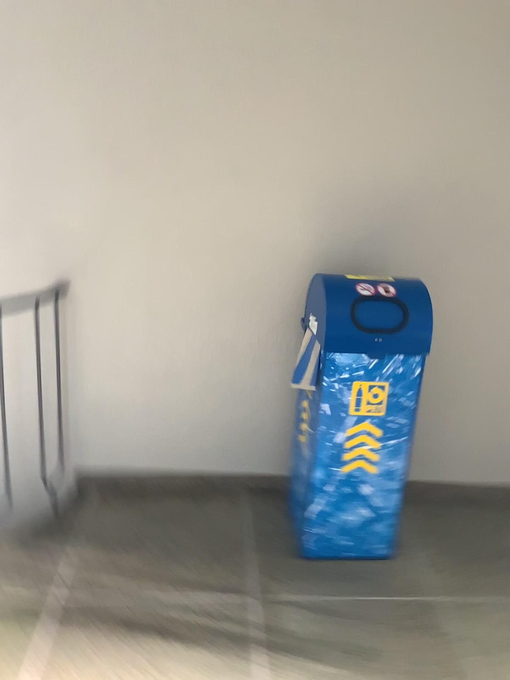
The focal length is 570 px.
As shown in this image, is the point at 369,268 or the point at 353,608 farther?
the point at 369,268

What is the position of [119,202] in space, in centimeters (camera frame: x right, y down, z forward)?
(-54, -54, 225)

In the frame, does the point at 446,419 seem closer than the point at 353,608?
No

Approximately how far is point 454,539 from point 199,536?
1061 millimetres

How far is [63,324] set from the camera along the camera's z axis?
2.38 metres

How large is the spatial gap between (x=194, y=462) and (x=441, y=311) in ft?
4.25

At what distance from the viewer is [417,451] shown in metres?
2.66

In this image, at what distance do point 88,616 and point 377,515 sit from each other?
1087mm

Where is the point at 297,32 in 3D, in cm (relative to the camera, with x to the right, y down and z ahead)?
(15, -114, 212)

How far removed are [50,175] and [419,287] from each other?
1465 mm

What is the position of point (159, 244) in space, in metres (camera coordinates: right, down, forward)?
(-0.39, -0.38, 2.31)

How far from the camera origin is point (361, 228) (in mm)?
2350

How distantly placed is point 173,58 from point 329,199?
2.61ft

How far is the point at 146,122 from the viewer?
2172 mm

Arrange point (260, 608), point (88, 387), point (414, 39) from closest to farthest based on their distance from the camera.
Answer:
point (260, 608)
point (414, 39)
point (88, 387)

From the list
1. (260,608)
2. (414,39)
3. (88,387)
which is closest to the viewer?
(260,608)

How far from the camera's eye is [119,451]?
256 centimetres

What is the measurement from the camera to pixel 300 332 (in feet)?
8.02

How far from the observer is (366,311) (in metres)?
1.95

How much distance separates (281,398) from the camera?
2.55 metres

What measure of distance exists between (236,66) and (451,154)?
917 mm

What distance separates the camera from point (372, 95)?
220cm

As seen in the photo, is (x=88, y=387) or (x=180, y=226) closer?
(x=180, y=226)
